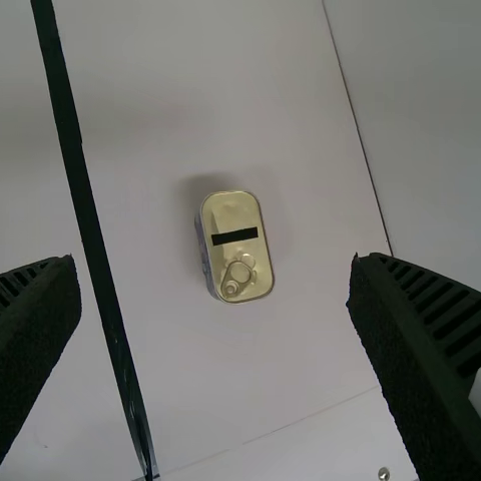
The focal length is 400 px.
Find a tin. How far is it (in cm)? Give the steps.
Location: (236, 252)
Opposite edges: (223, 191), (244, 301)
Size in pixels = sqrt((244 - 223)**2 + (301 - 191)**2) = 112 px
True size ~ 9.9 cm
Distance from the camera = focal length * true size / size in pixels = 400 * 9.9 / 112 = 35.4 cm
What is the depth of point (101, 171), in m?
0.370
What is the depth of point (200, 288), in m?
0.383
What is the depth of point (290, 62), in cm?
44.6
